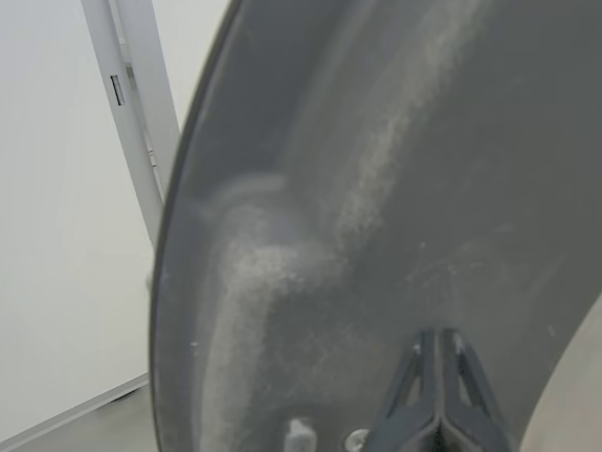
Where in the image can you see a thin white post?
[149,51]

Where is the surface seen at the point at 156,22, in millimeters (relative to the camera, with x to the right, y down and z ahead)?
(-141, -205, 590)

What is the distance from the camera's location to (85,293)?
65.0cm

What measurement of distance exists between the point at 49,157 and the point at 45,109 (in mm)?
47

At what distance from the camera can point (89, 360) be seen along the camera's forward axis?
675 millimetres

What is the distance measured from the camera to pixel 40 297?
631mm

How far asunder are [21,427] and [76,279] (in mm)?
188

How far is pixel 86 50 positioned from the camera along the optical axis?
58.1 centimetres

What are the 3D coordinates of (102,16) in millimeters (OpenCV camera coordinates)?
(-188, -202, 576)

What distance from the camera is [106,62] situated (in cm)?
59.2

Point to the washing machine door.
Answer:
(448,114)

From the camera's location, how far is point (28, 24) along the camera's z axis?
55.4 centimetres

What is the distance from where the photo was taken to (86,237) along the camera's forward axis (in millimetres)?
634

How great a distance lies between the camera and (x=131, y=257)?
66.0 centimetres
